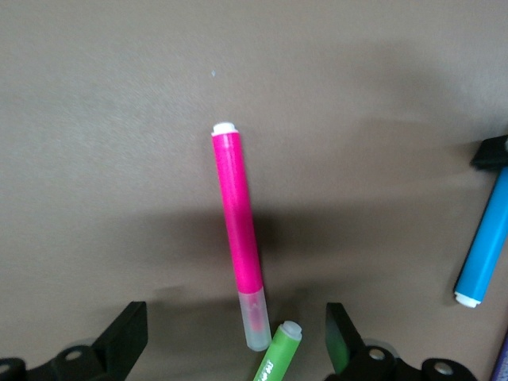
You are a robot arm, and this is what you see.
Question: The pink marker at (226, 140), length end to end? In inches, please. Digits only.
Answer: 5.1

